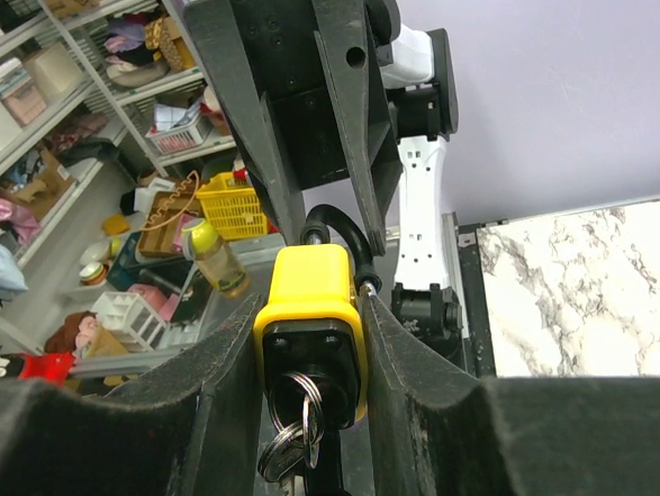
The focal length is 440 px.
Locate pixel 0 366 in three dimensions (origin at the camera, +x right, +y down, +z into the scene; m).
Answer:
(-0.587, 0.210, 0.785)

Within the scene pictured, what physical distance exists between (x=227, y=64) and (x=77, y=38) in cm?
238.5

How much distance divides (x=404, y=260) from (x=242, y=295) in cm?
43.3

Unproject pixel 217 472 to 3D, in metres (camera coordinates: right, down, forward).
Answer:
(-0.020, 0.040, 0.078)

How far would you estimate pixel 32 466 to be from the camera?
1.39 inches

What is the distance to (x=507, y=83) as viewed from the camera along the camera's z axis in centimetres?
65.7

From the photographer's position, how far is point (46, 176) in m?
1.951

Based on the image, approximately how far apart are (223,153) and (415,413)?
2.543 meters

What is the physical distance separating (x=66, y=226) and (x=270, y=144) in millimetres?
2667

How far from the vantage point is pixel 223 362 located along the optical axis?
9.0 centimetres

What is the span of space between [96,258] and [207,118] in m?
0.948

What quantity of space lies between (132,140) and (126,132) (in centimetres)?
6.7

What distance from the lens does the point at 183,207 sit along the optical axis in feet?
6.985

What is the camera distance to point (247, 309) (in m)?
0.126

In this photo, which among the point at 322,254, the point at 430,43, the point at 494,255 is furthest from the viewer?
the point at 494,255

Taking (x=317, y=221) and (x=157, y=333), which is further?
(x=157, y=333)

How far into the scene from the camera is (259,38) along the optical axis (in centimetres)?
18.9

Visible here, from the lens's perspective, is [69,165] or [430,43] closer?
[430,43]

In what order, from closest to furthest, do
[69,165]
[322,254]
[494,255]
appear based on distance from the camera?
[322,254] → [494,255] → [69,165]

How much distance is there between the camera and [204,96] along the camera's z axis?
2232mm

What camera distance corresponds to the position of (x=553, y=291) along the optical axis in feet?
2.166

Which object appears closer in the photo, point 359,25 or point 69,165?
point 359,25

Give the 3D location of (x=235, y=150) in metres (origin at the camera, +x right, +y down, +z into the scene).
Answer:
(-0.526, -0.545, 2.461)
